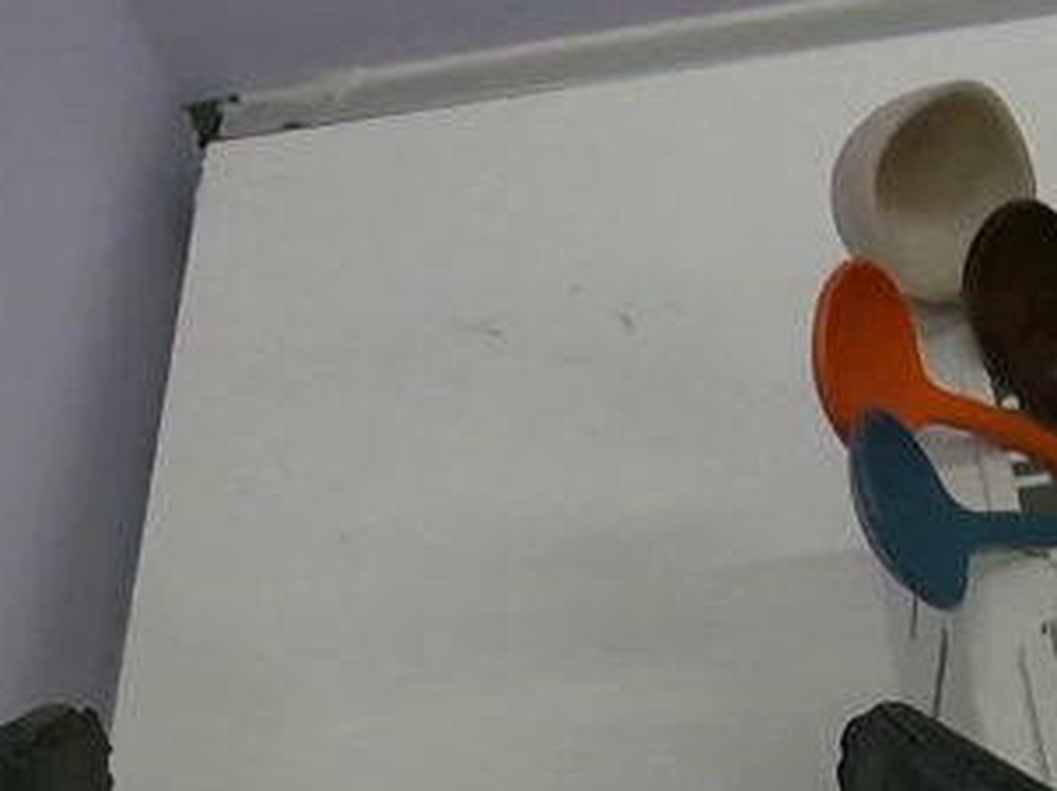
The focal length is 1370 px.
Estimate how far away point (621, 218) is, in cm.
53.2
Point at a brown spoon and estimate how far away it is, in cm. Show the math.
Pixel: (1023, 288)
Endpoints: (1005, 205), (1055, 424)
Apparent size = √((1055 - 1005)² + (424 - 205)²) = 225 px
Physical size ≈ 5.1 cm
Depth = focal length × physical size / apparent size = 1370 × 5.1 / 225 = 31.1 cm
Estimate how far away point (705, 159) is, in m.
0.54
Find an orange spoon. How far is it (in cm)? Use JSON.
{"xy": [869, 365], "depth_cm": 27.1}
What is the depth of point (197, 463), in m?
0.51
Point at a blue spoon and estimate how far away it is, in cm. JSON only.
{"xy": [922, 533], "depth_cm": 25.6}
